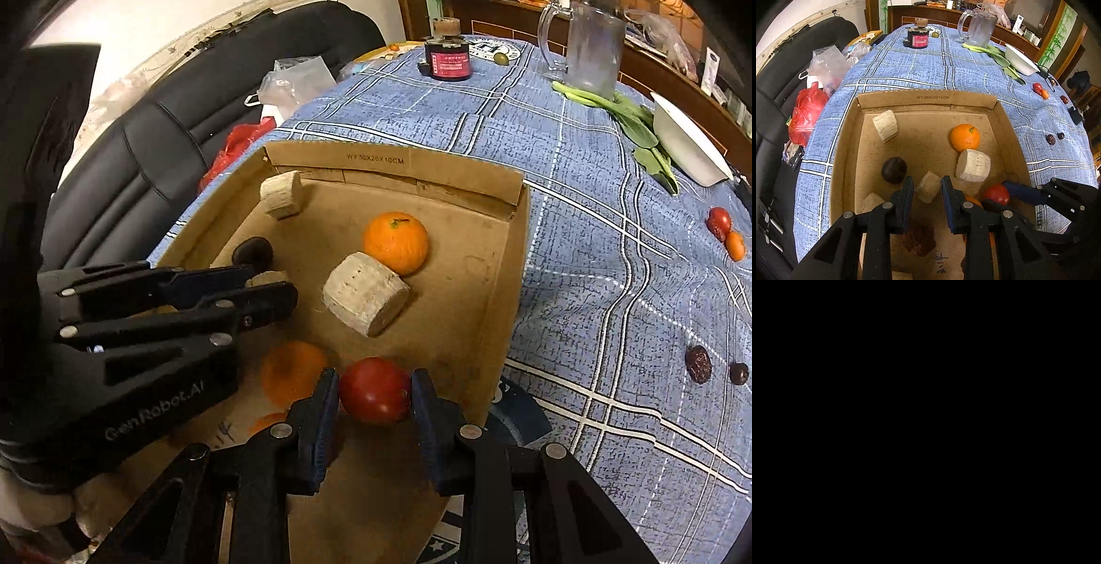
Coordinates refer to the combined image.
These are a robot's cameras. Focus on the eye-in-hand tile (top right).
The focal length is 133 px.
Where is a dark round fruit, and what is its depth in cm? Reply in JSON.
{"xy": [894, 170], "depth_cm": 12.2}
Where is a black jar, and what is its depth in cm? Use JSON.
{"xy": [917, 38], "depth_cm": 25.7}
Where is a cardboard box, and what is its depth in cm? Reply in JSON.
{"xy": [928, 98], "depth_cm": 16.6}
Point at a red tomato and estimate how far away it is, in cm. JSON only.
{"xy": [997, 194], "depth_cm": 11.8}
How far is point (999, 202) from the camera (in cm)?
11.5
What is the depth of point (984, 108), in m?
0.189
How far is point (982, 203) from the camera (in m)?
0.116
